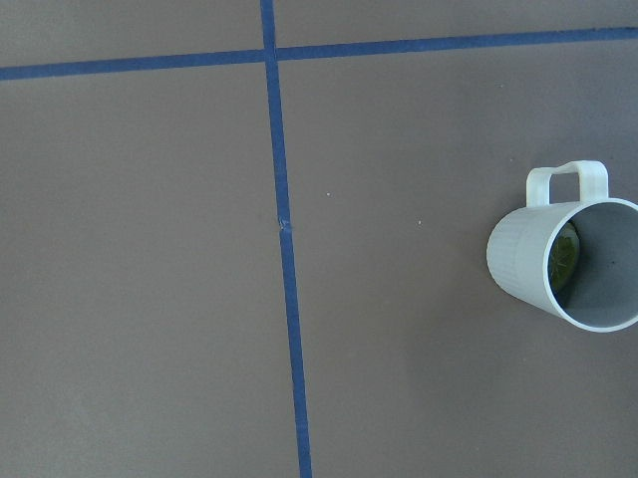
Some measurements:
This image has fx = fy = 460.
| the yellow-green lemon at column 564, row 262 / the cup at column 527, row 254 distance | 3.0 inches |
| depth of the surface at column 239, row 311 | 14.7 inches |
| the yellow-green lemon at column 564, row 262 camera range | 14.5 inches |
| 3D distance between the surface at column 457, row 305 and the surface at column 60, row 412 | 13.1 inches |
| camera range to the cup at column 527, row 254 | 12.3 inches |
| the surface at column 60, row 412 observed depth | 14.6 inches |
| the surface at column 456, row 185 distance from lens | 14.9 inches |
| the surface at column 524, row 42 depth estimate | 14.7 inches |
